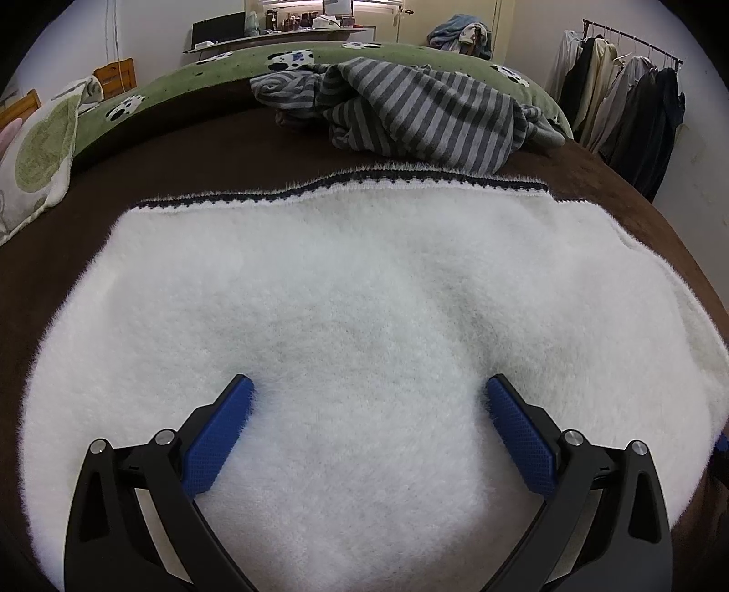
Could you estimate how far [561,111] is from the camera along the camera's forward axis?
0.566 metres

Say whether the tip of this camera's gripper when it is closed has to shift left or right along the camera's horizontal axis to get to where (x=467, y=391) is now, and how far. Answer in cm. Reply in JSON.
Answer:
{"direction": "right", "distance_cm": 4.4}

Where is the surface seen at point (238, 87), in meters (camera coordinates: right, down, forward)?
(-0.248, -0.419, 0.383)

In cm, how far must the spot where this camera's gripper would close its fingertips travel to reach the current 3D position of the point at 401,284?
4.6

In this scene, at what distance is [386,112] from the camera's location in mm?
237

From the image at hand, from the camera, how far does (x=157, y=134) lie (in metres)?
0.391

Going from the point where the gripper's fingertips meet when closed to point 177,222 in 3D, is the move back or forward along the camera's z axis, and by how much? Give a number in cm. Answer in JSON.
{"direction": "forward", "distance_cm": 2.1}

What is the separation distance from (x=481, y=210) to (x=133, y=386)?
22.6 centimetres

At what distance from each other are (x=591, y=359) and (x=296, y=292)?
0.528ft

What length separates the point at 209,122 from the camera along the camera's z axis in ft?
1.326

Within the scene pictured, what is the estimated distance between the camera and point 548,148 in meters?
0.378

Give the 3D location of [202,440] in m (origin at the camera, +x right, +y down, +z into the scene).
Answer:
(-0.049, 0.042, 0.066)

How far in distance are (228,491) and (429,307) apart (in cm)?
11.9

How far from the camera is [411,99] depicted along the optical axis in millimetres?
248

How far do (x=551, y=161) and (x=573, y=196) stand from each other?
0.456ft

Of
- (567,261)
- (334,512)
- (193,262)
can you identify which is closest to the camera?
(334,512)

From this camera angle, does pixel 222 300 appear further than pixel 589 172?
No

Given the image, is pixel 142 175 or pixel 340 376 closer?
pixel 340 376

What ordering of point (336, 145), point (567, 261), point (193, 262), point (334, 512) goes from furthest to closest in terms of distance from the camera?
point (336, 145)
point (567, 261)
point (193, 262)
point (334, 512)

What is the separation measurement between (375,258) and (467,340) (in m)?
0.061

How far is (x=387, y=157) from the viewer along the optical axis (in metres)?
0.280

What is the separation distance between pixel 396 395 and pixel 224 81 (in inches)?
23.88

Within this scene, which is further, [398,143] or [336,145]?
[336,145]

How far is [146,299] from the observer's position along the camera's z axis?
12.1 centimetres

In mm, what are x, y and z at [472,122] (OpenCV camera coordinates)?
(127, -214, 267)

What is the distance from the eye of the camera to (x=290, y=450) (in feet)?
0.308

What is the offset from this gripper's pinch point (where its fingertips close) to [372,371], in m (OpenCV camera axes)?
(0.003, -0.006, -0.017)
